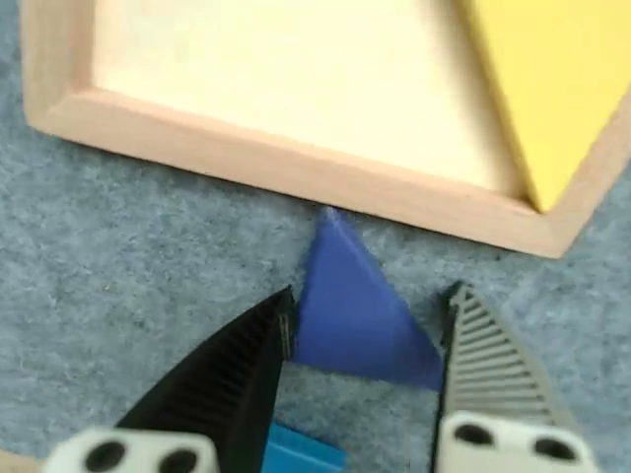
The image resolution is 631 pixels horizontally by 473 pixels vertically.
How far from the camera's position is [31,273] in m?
0.120

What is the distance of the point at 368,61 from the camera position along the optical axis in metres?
0.084

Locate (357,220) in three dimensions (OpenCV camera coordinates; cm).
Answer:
(1.0, -0.4, 10.3)

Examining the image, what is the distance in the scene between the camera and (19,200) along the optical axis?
0.360 ft

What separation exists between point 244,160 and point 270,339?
0.142 ft

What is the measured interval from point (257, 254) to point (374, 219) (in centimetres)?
3.0

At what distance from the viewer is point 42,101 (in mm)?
88

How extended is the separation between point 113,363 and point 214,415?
0.214 ft

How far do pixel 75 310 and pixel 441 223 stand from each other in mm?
102

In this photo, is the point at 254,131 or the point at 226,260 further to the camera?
the point at 226,260

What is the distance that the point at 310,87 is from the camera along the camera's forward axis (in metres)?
0.087

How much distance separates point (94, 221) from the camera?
110 mm

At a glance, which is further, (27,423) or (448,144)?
(27,423)

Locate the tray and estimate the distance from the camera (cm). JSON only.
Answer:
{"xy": [297, 172], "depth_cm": 9.1}

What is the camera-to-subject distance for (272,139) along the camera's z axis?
0.090m

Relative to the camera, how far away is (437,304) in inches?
4.47

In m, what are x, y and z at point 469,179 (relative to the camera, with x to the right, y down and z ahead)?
(0.033, -0.012, 0.094)

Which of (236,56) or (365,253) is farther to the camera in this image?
(365,253)
